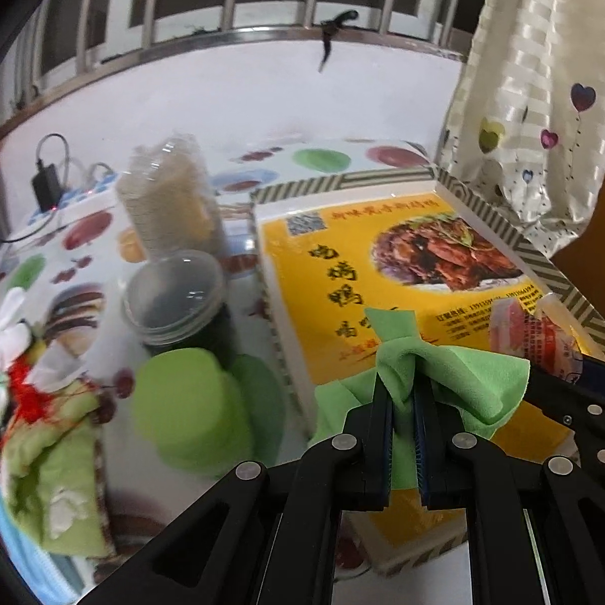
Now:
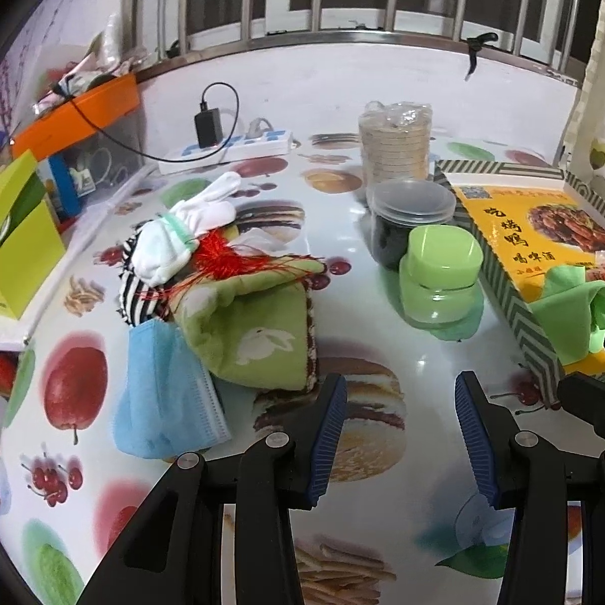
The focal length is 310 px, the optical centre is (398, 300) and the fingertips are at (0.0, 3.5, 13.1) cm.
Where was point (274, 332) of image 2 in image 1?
[71, 494]
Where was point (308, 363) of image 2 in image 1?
[102, 531]
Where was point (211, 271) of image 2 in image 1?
[22, 413]
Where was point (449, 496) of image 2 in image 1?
out of view
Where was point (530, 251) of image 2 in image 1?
[363, 313]
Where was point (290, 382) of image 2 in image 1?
[96, 550]
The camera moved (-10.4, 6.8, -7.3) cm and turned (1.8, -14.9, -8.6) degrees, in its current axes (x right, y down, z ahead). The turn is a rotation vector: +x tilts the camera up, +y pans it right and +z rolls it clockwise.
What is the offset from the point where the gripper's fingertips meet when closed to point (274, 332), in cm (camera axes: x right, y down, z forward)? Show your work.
Match in image 1: (71, 494)
Lens distortion: too large to triangulate
Depth: about 18.7 cm
Right of the camera: about -7.9 cm
Down from the camera: about 2.1 cm
Offset = (right, down, depth) - fingertips = (-7.9, 2.1, 18.7) - (0.0, 3.5, 13.1) = (-7.9, -1.4, 5.6) cm
Would closing now pinch that exact spot? no
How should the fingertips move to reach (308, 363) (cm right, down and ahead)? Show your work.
Match in image 1: (102, 531)
Lens distortion: too large to triangulate
Depth: about 18.2 cm
Right of the camera: about -5.5 cm
Down from the camera: about 3.9 cm
Offset = (right, down, depth) - fingertips = (-5.5, 3.9, 18.2) - (0.0, 3.5, 13.1) = (-5.5, 0.4, 5.1) cm
Would closing now pinch that exact spot? no
